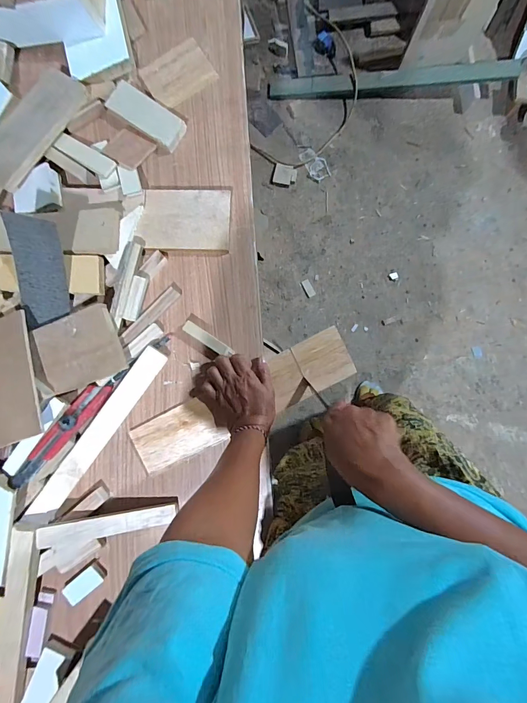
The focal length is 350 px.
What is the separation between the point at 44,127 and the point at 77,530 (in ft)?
1.891

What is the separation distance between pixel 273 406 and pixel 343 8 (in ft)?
5.179

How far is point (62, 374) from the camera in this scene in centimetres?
48.7

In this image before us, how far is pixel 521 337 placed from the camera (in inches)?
48.31

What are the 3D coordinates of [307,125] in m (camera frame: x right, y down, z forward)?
(0.165, -0.841, 1.295)

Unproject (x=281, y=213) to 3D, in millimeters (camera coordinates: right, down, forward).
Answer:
(66, -505, 1270)

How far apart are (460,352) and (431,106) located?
90.0 centimetres

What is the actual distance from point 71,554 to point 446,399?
116.7cm

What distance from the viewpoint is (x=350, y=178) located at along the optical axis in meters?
1.295

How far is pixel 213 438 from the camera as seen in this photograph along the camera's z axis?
1.639 ft

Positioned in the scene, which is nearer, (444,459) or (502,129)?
(444,459)

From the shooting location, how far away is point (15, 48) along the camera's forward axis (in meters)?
0.536

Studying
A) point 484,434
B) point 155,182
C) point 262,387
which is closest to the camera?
point 262,387

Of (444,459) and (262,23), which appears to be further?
(262,23)

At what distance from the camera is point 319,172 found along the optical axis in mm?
1288

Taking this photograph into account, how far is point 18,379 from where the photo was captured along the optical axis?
1.535ft

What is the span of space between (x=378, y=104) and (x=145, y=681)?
5.221 feet

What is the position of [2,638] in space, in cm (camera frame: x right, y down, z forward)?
(-36.9, 40.6, 49.1)

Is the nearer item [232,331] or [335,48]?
[232,331]

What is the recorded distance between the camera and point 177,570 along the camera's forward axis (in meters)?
0.220

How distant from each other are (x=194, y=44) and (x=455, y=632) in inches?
28.74

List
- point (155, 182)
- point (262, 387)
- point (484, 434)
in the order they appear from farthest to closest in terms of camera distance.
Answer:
point (484, 434) → point (155, 182) → point (262, 387)

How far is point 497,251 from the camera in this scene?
1.251 meters
